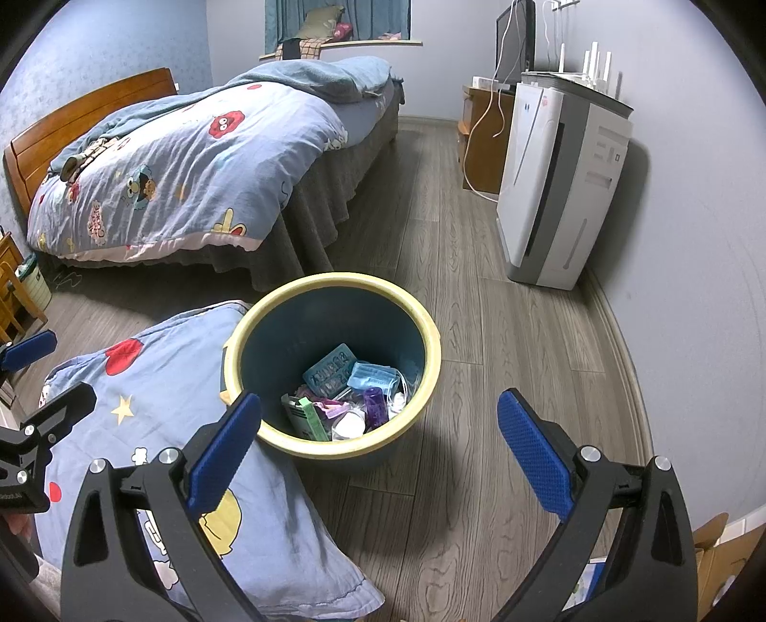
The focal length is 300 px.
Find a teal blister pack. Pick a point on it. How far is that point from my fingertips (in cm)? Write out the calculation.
Where the fingertips would meet: pixel (381, 394), depth ≈ 12.9 cm
Teal blister pack: pixel (330, 371), depth ≈ 50.1 cm
Forward = object depth - fingertip depth = 50.1 - 12.9 = 37.2 cm
Right of the fingertips ≈ -8.6 cm
Down from the fingertips ≈ 6.4 cm
Straight-line distance = √(forward² + right² + down²) = √(37.2² + (-8.6)² + 6.4²) = 38.7 cm
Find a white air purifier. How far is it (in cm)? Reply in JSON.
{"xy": [560, 192], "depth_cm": 58.1}
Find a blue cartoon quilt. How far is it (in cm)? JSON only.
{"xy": [191, 168], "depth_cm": 43.9}
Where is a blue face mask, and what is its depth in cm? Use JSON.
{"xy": [373, 377], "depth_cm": 47.6}
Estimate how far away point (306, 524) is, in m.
0.26
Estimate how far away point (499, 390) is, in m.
0.58
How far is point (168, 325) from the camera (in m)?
0.39
